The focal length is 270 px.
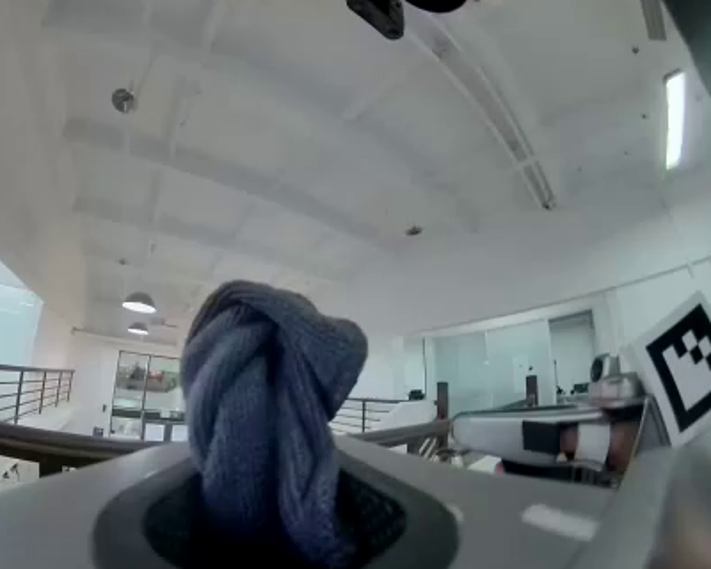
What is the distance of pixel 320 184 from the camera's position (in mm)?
3335

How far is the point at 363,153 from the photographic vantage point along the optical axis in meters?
2.93

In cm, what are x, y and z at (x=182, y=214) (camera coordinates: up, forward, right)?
(112.7, 340.9, -251.4)

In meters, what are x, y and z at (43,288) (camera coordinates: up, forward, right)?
(0.062, 2.276, -4.522)

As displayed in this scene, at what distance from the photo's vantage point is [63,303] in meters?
3.09

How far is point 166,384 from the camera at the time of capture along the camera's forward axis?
5.97 meters

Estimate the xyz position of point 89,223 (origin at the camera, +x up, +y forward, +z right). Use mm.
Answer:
(1122, 2879, -4064)

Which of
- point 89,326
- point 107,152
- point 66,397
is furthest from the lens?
point 89,326

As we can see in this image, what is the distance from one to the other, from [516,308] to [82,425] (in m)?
9.29

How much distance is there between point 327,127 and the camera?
8.356ft

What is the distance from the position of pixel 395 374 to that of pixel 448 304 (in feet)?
5.45

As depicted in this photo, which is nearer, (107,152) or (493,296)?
(107,152)

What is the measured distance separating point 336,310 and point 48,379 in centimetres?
596.9

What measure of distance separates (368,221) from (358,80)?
7.254 ft

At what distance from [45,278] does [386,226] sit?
5.38m

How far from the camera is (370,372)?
17.483 feet

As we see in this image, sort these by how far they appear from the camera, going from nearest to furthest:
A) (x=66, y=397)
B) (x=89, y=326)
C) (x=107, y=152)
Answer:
(x=107, y=152)
(x=66, y=397)
(x=89, y=326)

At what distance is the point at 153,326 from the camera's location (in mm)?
5667

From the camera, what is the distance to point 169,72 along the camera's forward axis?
163.3cm

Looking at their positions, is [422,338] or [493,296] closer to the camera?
[493,296]

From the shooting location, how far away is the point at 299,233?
4.32m

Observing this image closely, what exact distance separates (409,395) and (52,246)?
23.065 ft
